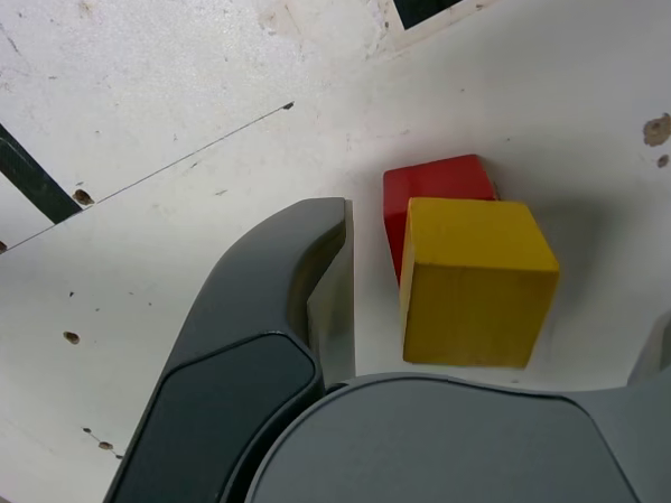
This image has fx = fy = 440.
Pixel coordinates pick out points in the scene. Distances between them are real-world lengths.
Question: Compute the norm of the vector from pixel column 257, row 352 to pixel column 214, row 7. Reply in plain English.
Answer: The distance separating pixel column 257, row 352 and pixel column 214, row 7 is roughly 0.14m.

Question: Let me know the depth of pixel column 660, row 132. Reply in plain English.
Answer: In camera coordinates, pixel column 660, row 132 has a depth of 0.17m.

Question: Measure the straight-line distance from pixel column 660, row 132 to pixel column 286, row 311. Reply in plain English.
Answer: The Euclidean distance from pixel column 660, row 132 to pixel column 286, row 311 measures 0.17m.

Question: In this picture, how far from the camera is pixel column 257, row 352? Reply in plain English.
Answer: The range from the camera to pixel column 257, row 352 is 0.07m.

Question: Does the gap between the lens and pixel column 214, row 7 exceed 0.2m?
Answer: Nope

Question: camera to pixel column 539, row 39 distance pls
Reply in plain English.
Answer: In this image, the depth of pixel column 539, row 39 is roughly 0.16m.

